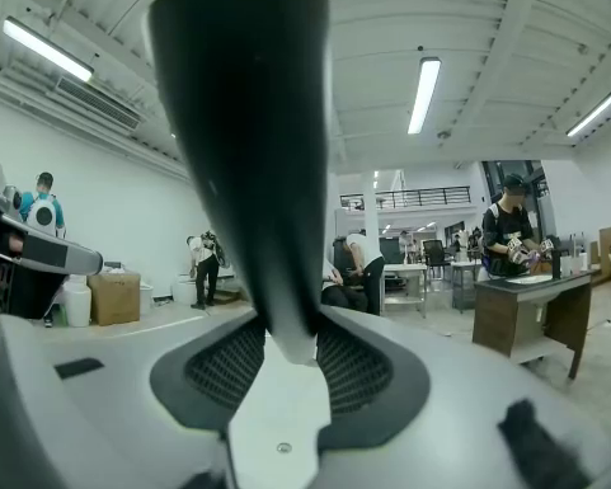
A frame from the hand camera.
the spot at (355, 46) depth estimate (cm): 124.5
